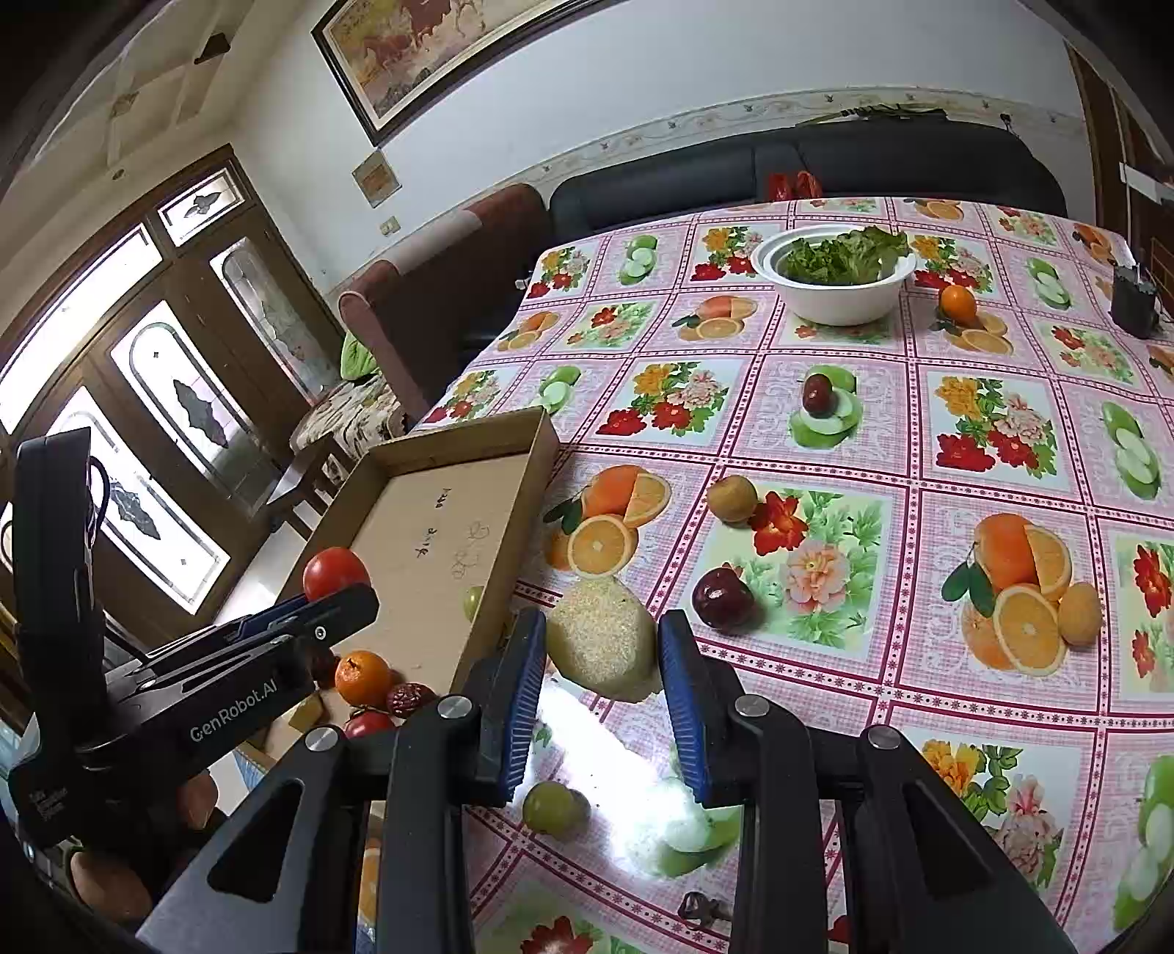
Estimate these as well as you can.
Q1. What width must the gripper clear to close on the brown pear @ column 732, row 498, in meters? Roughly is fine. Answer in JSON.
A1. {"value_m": 0.03}

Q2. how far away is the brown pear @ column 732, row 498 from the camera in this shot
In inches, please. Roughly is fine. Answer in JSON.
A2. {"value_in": 9}

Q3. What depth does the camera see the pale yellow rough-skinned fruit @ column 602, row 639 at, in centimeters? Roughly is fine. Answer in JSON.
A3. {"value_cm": 11}

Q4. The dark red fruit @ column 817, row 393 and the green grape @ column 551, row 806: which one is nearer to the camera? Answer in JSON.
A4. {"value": "green grape"}

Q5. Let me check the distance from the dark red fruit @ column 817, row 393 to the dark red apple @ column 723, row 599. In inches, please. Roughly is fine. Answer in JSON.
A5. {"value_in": 6}

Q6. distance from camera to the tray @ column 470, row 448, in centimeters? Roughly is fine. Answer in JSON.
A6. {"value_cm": 38}

